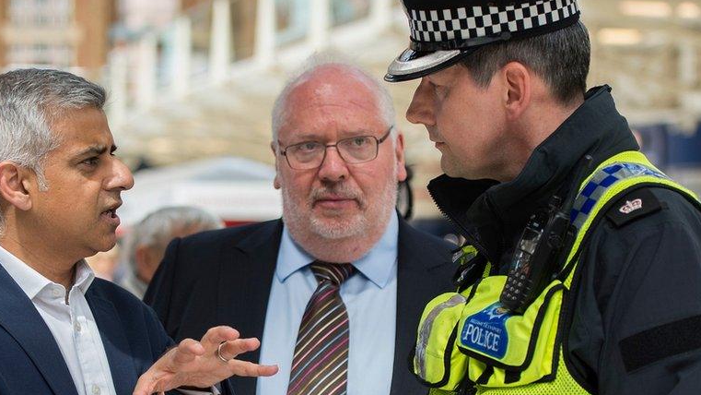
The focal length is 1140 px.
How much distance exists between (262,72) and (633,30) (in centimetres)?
572

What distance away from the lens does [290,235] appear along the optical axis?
3.30m

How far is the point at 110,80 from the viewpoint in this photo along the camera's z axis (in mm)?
21704

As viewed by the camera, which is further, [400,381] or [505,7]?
[400,381]

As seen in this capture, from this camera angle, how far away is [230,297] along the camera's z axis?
3264 mm

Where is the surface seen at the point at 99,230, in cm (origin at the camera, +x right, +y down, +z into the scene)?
(-55, 7, 246)

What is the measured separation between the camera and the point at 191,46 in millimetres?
17711

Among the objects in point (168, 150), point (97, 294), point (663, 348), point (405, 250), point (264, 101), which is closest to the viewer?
point (663, 348)

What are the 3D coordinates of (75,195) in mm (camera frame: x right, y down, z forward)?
(-590, -5, 2431)

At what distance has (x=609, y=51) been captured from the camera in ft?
34.6

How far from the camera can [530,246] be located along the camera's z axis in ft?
6.43

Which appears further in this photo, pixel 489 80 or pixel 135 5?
pixel 135 5

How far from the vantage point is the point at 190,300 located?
10.9 ft

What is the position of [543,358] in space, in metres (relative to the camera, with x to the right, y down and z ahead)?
(0.31, 0.26, 1.86)

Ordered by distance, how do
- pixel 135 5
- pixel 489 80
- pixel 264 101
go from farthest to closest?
pixel 135 5 → pixel 264 101 → pixel 489 80

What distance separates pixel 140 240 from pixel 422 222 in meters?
14.0

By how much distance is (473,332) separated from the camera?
2.03 metres

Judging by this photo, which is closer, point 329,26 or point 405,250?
point 405,250

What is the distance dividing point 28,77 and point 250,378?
1.06 metres

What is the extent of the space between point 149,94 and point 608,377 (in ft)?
58.0

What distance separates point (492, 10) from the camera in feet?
6.73

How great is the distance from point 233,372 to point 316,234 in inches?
38.0

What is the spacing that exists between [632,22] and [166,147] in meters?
15.9
